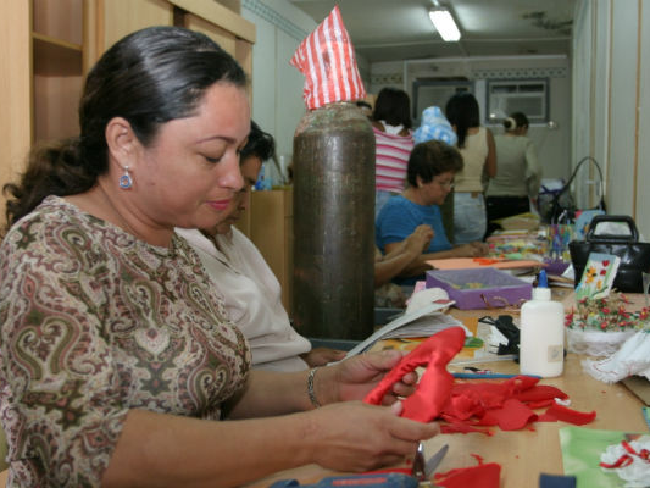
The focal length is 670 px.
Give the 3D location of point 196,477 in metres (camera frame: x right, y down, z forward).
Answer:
(-0.18, 0.32, 0.93)

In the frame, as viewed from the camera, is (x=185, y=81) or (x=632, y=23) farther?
(x=632, y=23)

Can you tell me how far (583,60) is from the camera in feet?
22.3

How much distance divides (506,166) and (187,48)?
19.3 ft

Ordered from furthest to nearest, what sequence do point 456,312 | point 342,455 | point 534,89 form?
point 534,89 > point 456,312 > point 342,455

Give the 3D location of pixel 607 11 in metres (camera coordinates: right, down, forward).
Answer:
(1.81, -1.48, 4.27)

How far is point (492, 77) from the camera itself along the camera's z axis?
10805 millimetres

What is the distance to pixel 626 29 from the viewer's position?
335 cm

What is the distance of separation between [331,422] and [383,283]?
228 cm

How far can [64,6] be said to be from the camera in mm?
2896

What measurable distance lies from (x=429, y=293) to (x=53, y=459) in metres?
1.42

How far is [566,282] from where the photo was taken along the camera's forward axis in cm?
266

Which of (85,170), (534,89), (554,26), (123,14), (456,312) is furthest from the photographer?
(534,89)

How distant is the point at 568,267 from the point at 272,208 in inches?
106

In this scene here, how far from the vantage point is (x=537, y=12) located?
795 centimetres

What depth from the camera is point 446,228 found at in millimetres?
4373

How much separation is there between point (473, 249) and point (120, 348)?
2860 mm

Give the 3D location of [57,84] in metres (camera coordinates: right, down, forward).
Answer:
(-1.17, -0.70, 2.95)

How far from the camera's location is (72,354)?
36.1 inches

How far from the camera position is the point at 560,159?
1051 cm

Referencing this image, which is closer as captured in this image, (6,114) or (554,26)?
(6,114)

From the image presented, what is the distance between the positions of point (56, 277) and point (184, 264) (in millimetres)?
393
